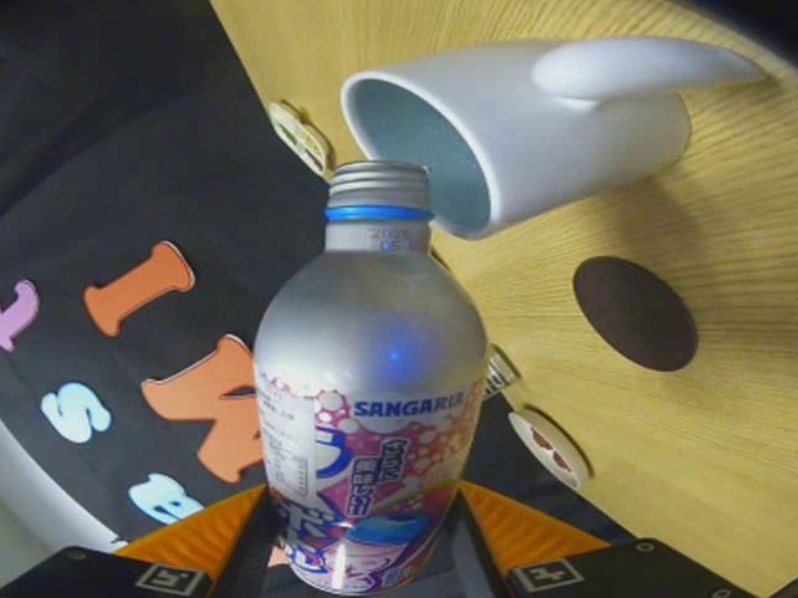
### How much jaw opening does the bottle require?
59 mm.

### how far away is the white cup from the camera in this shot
73 mm.

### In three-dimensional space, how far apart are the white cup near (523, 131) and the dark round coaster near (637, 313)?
184 mm.

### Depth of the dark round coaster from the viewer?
196 mm.

